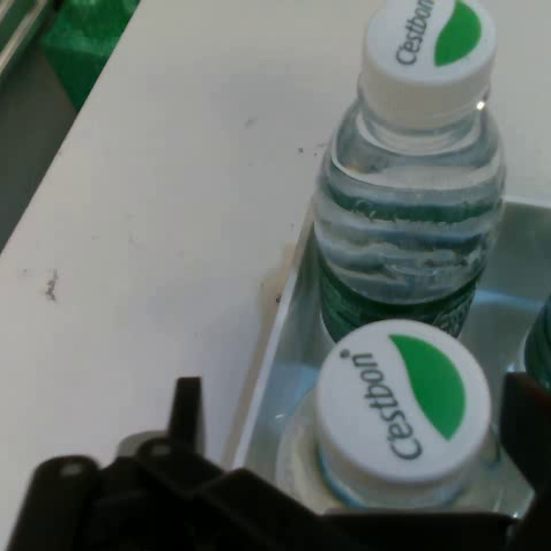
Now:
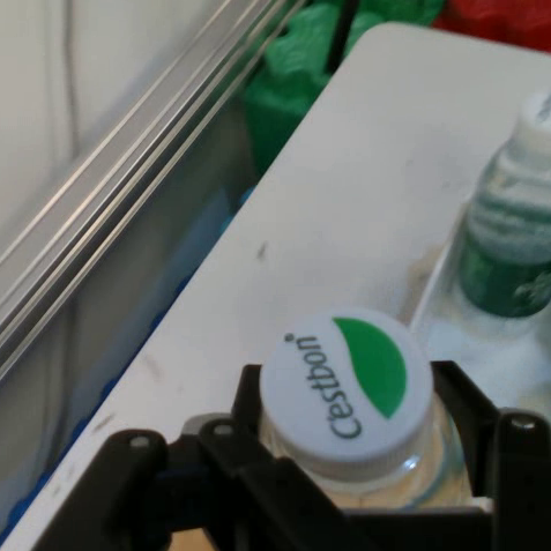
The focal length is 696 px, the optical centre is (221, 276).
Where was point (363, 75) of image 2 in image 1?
out of view
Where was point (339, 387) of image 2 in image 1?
moved
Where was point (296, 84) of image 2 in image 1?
[110, 17]
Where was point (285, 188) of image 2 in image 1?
[82, 179]
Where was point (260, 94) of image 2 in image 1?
[65, 35]
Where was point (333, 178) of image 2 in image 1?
[147, 155]
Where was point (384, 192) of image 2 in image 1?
[219, 169]
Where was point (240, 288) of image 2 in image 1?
[22, 345]
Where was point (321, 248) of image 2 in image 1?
[137, 267]
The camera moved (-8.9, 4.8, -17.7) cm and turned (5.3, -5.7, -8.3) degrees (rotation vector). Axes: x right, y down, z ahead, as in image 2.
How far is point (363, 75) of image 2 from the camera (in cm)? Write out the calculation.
In image 1: out of view, so can't triangulate
Estimated depth ≈ 66.0 cm
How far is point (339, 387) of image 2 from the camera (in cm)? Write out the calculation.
In image 1: it moved, so can't triangulate
Estimated depth ≈ 15.4 cm
